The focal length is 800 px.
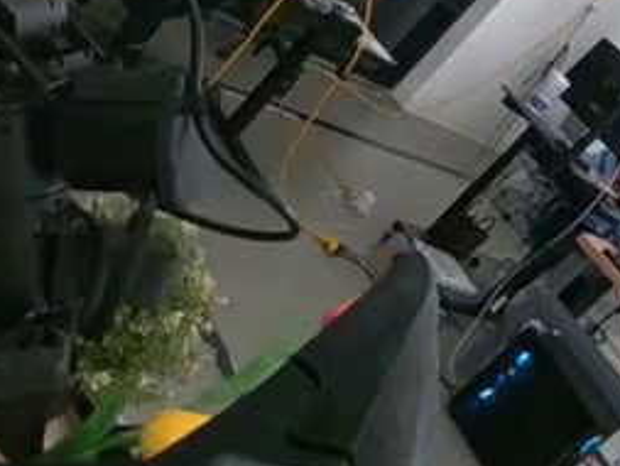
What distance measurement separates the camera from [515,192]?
152.03 inches

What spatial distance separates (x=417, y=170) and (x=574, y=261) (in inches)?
70.90

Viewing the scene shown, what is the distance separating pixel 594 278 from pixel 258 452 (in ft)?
11.374

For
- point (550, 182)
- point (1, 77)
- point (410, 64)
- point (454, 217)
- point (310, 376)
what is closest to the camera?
point (310, 376)

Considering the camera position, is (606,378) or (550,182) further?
(550,182)

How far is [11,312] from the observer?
45.1 cm

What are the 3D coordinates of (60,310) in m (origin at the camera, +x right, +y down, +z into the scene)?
(-0.128, 0.039, 0.461)

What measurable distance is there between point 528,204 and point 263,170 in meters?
1.306

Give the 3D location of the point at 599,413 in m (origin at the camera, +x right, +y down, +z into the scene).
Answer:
(1.038, 0.654, 2.792)

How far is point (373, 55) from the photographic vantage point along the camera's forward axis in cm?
315.9

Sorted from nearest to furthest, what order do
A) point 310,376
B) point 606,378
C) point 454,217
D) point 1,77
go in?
point 310,376 < point 1,77 < point 606,378 < point 454,217

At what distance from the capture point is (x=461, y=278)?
3.675 m

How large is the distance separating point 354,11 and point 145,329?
273.2cm

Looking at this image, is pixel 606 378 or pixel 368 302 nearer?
pixel 368 302

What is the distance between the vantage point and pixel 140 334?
668mm

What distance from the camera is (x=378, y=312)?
0.088 metres

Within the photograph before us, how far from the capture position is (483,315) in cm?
364.4

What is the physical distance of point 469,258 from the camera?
394.9 centimetres

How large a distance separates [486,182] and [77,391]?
131.10 inches

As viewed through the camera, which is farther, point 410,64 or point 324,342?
point 410,64

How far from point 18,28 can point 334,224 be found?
3.224 meters

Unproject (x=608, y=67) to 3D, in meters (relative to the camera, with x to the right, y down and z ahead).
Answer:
(1.301, -0.717, 3.266)

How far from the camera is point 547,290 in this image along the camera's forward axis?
324.9cm
